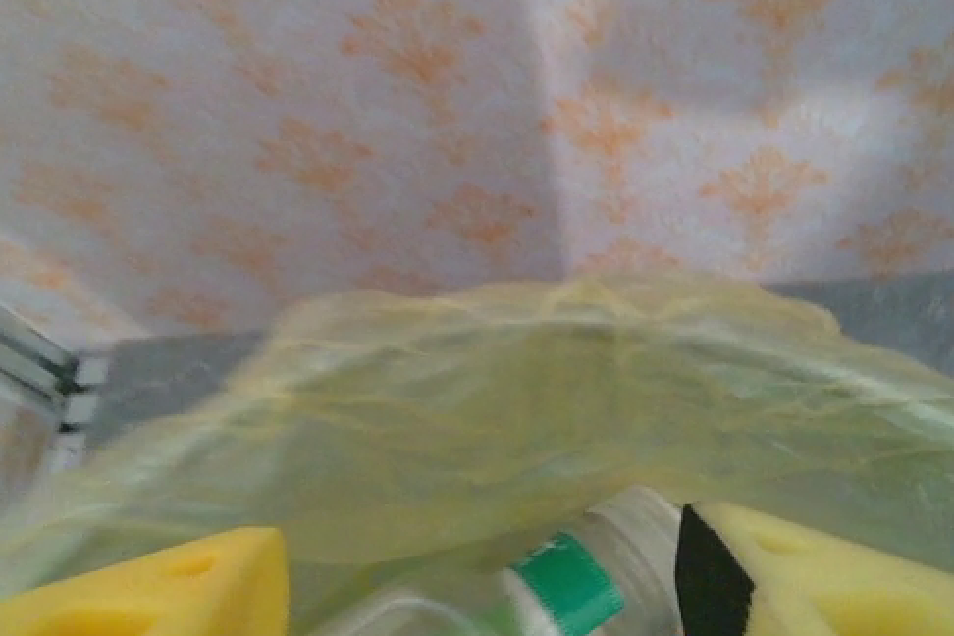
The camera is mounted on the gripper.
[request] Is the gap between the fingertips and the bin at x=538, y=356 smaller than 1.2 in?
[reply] no
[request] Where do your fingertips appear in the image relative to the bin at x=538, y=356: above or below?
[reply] below
